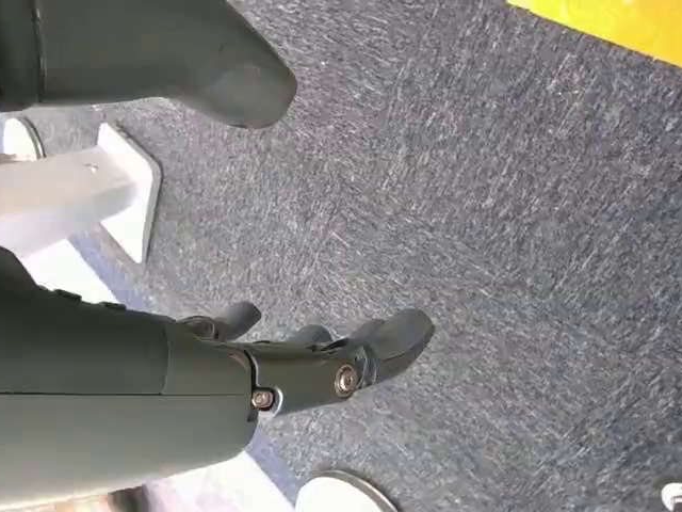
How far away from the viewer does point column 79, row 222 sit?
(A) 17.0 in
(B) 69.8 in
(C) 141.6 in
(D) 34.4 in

D

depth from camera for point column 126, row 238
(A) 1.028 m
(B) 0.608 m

A

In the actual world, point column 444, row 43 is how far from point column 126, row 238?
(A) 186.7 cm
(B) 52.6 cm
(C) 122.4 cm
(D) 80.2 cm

D

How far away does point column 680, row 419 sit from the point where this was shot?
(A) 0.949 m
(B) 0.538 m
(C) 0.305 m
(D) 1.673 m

B

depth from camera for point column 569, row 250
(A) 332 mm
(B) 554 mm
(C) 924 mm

B

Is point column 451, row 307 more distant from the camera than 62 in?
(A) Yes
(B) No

B

